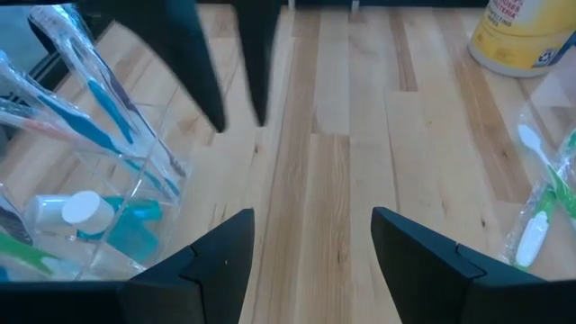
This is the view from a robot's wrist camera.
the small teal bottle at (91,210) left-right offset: Left 140 millimetres.
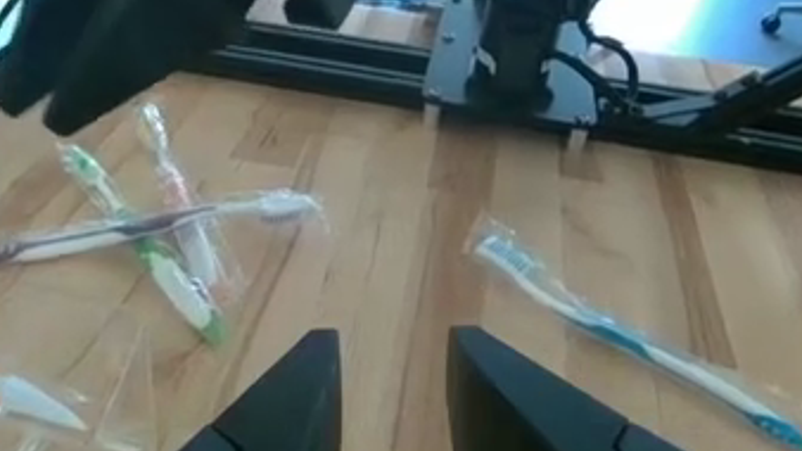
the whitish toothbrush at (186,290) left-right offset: Left 87 millimetres.
